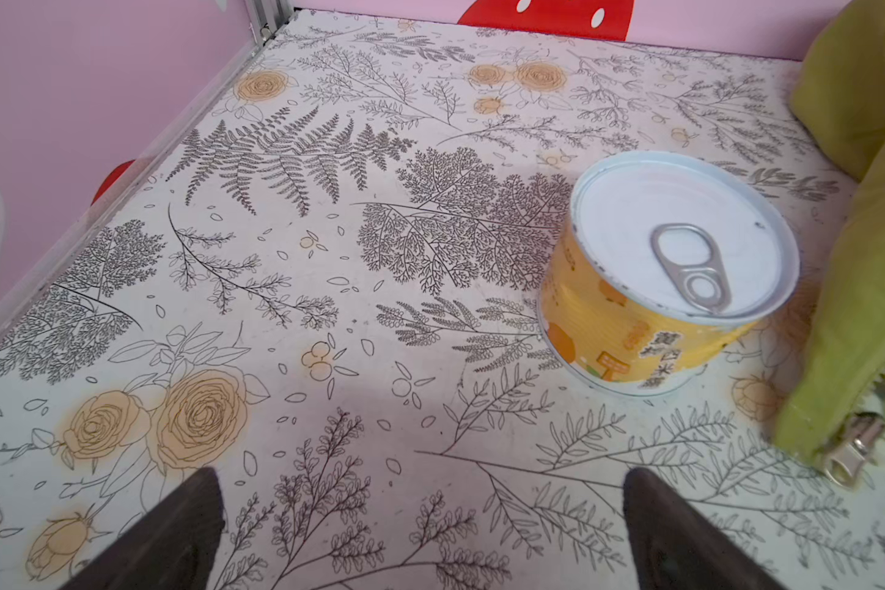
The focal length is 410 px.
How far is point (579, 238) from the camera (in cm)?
14.4
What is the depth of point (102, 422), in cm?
17.2
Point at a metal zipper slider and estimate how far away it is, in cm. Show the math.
Pixel: (843, 461)
Opposite edges: (833, 481), (870, 412)
Apparent size = √((870 - 833)² + (481 - 412)²) = 78 px
Actual size ≈ 3.0 cm
Distance = focal length · actual size / apparent size = 410 · 3.0 / 78 = 15.8 cm
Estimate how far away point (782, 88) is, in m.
0.302
